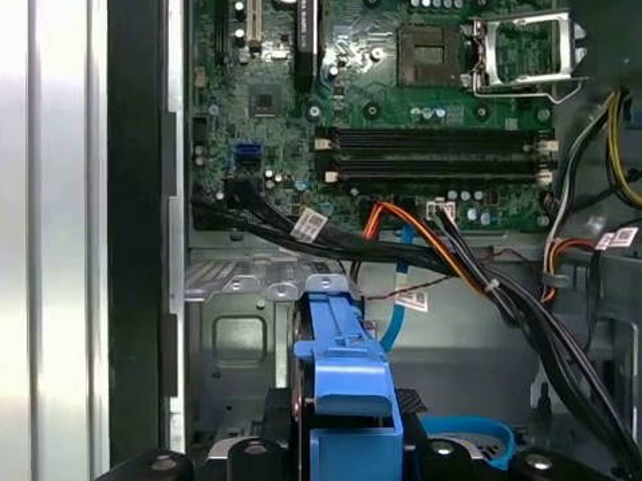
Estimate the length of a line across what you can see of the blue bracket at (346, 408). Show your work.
True span ~ 1.9 cm
Opposite edges: (315, 412), (396, 404)
Span in the image = sqrt((396 - 315)**2 + (412 - 404)**2) = 81 px
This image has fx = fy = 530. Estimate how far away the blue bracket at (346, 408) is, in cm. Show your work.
Distance from the camera = focal length * true span / span in the image = 530 * 1.9 / 81 = 12.4 cm
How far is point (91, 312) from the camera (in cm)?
36.9
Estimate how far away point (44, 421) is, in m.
0.366
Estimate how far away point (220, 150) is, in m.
0.351
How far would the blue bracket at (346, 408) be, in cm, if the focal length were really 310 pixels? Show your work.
Distance from the camera = focal length * true span / span in the image = 310 * 1.9 / 81 = 7.3 cm
